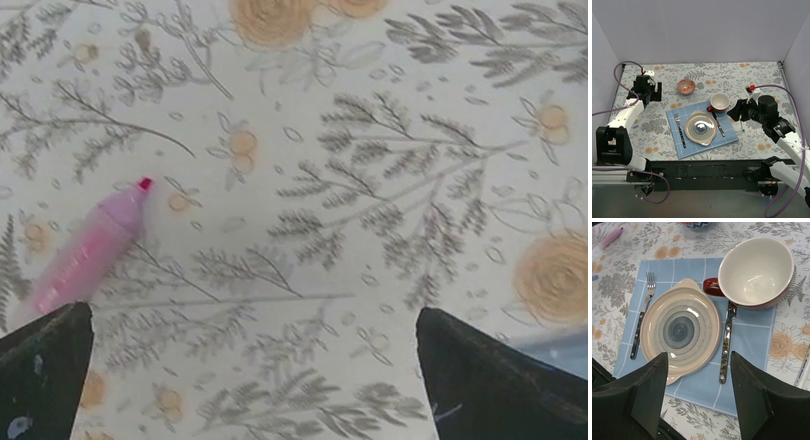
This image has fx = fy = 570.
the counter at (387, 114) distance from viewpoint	267 millimeters
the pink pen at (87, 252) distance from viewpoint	273 millimeters
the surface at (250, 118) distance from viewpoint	273 millimeters
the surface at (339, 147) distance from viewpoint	269 millimeters
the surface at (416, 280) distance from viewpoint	264 millimeters
